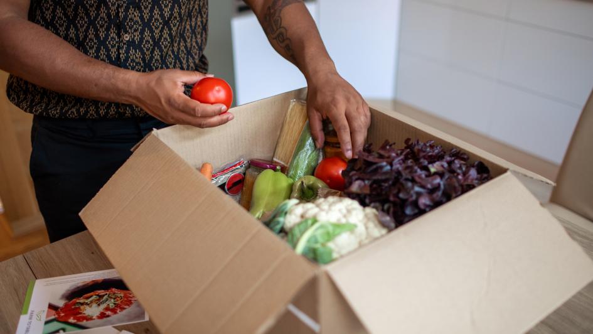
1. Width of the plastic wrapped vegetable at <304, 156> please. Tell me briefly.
0.05m, roughly.
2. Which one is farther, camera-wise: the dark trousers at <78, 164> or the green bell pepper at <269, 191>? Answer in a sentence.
It would be the dark trousers.
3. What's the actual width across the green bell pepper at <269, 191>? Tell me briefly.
Probably around 0.06m.
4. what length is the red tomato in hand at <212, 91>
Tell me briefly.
Looks like 0.07m.
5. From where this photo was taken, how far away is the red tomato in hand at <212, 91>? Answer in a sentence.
Its depth is about 1.34m.
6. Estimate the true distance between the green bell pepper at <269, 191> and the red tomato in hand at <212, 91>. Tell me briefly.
Just about 0.20m.
